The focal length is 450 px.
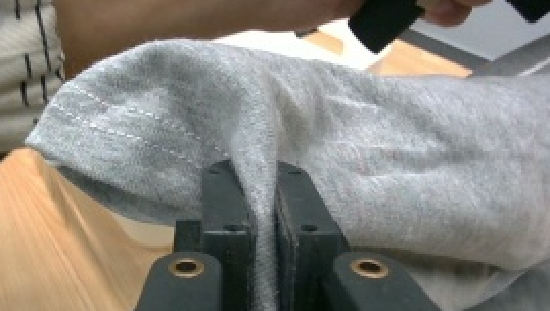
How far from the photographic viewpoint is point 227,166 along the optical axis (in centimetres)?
10.8

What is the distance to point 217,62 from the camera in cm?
10.8

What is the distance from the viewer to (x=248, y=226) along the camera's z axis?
0.08m

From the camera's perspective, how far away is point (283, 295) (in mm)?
83

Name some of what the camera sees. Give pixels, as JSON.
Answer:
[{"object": "garment", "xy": [350, 158]}]

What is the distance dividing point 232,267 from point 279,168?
0.03 meters

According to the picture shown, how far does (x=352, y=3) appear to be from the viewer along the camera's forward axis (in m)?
0.22

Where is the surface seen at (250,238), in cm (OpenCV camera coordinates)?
(-0.4, 1.4, 7.7)

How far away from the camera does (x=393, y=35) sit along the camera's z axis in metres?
0.23

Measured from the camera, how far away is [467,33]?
1671mm

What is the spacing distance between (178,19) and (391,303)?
0.517 feet

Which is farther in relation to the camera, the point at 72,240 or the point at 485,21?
the point at 485,21

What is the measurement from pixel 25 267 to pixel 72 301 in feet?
0.18

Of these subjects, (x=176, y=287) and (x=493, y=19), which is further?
(x=493, y=19)

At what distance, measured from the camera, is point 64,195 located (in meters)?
0.38

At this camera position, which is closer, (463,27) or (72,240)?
(72,240)

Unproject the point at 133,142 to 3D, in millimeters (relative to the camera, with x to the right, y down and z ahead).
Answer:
(-39, -4, 118)
